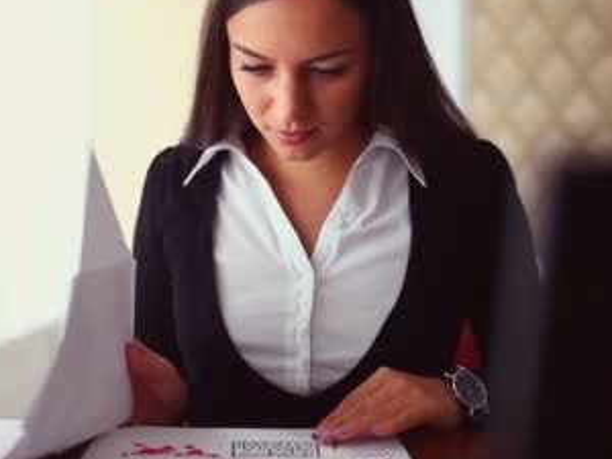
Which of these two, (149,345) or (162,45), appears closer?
(149,345)

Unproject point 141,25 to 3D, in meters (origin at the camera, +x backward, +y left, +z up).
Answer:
(-3.69, 0.59, 0.73)

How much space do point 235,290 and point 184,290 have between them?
0.24ft

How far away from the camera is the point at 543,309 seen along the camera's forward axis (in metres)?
0.37

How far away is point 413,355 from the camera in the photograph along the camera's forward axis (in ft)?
4.62

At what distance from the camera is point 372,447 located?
0.98 meters

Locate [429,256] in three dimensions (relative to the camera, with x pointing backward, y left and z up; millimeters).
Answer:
(-1444, -171, -37)

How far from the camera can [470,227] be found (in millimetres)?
1495

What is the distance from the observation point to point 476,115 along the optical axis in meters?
3.78

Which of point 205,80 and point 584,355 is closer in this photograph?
point 584,355

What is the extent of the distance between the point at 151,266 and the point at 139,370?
0.40 m

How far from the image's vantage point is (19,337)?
3200 mm

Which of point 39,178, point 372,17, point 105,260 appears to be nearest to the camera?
point 105,260

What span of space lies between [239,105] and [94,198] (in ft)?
1.84

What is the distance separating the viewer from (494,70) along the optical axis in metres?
3.75

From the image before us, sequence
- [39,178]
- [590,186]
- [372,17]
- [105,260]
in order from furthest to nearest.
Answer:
[39,178] → [372,17] → [105,260] → [590,186]

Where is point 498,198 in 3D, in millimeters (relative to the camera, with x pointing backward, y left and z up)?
(-1537, -283, 45)

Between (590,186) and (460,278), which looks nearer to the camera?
(590,186)

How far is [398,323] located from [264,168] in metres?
0.32

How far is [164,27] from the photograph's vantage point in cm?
369

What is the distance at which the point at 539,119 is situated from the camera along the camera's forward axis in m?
3.79

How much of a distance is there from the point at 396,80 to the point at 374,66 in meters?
0.04

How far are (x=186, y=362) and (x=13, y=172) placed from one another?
1.74 meters
